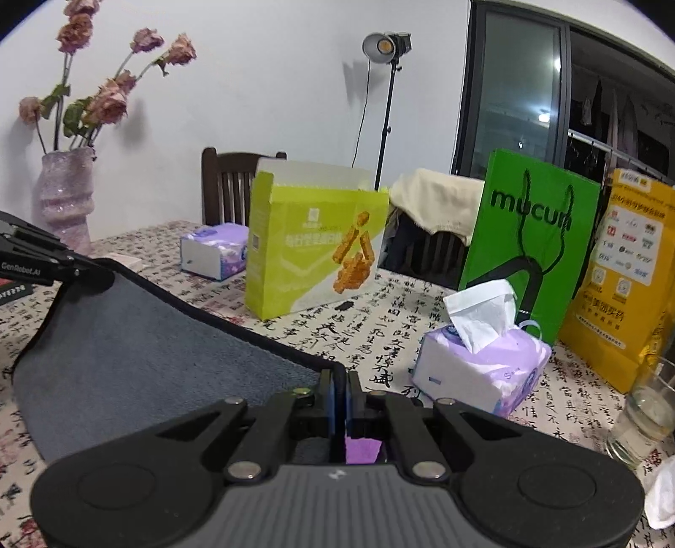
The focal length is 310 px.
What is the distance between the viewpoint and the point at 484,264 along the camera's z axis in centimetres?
41.2

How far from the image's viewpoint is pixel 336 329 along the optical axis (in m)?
0.40

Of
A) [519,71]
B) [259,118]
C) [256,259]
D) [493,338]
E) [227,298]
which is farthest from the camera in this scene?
[519,71]

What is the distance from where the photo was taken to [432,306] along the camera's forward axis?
50.2 centimetres

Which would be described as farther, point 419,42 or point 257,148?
point 419,42

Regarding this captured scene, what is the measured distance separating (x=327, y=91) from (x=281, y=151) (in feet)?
1.55

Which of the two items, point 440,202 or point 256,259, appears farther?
point 440,202

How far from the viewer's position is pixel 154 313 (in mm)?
210

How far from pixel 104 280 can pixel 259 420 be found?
23.6 cm

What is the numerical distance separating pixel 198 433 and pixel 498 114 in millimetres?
2110

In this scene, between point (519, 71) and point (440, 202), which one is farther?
point (519, 71)

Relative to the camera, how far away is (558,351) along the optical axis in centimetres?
40.9

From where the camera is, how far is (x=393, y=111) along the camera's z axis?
1.50 metres

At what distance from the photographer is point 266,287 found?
0.37 m

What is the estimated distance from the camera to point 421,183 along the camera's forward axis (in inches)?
46.54

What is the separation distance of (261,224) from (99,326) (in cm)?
21.2

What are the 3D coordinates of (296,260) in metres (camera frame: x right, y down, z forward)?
(-0.052, -0.053, 0.383)

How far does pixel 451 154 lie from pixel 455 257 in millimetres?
775

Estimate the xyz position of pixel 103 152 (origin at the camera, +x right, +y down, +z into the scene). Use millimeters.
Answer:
(-587, -377, 546)

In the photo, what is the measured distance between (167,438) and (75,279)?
23.9 cm

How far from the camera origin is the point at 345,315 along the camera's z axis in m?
0.44

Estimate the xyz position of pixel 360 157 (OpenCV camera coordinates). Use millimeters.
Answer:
(122, -804, 1592)

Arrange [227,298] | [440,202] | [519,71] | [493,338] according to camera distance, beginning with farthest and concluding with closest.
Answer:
[519,71] → [440,202] → [227,298] → [493,338]
